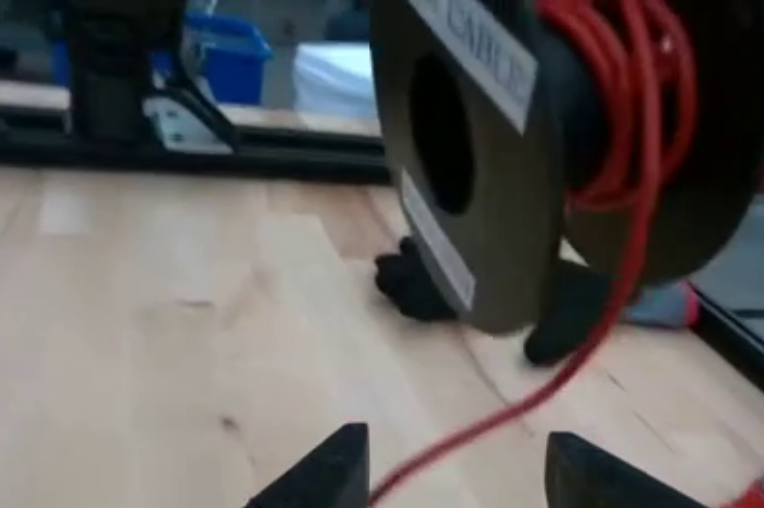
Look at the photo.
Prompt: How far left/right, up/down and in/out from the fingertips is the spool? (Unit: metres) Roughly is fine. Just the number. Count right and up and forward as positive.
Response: (0.00, 0.05, -0.01)

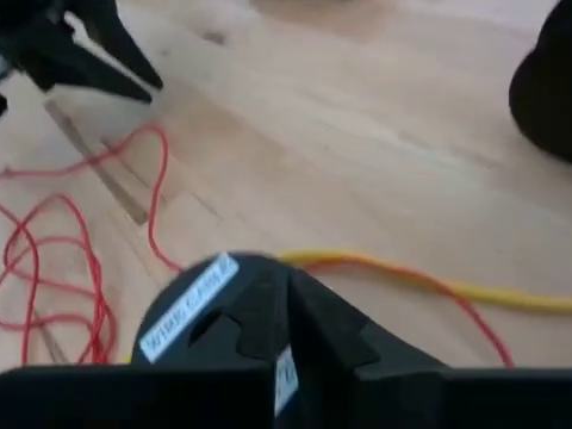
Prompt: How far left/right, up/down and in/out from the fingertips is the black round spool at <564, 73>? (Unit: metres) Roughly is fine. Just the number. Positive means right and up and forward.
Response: (0.10, 0.06, 0.04)

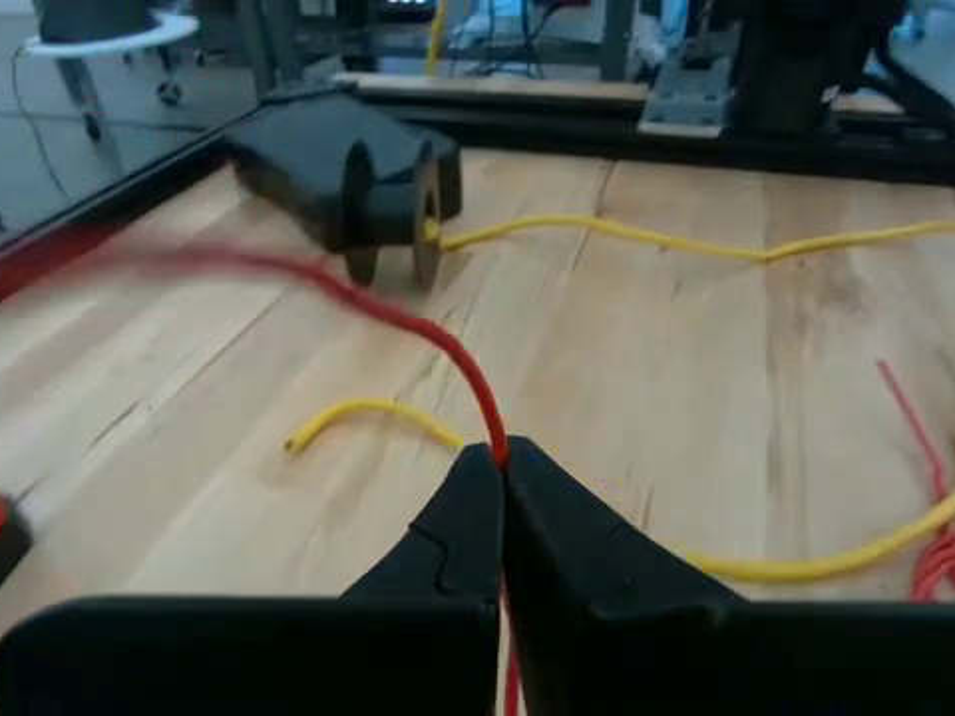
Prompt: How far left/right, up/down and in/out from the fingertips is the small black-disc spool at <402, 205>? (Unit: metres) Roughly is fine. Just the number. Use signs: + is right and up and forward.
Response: (-0.03, 0.02, 0.20)

